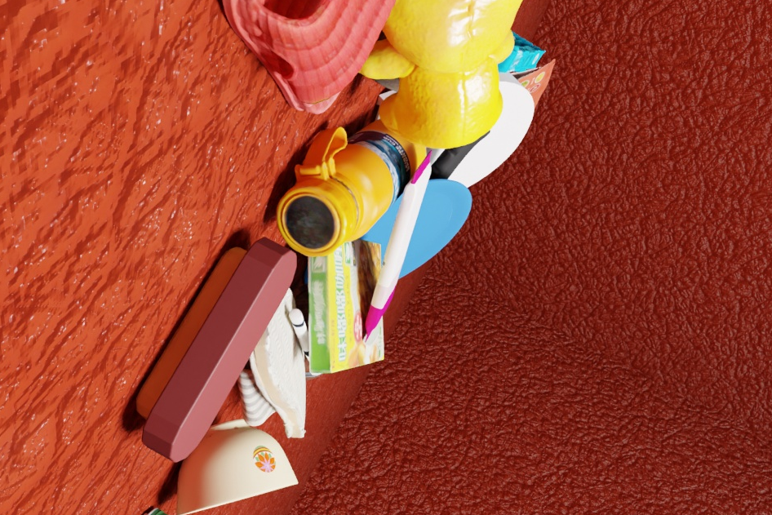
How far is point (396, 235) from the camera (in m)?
0.739
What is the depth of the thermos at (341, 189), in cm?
68.6
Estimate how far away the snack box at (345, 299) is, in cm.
76.8
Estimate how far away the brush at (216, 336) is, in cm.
55.5
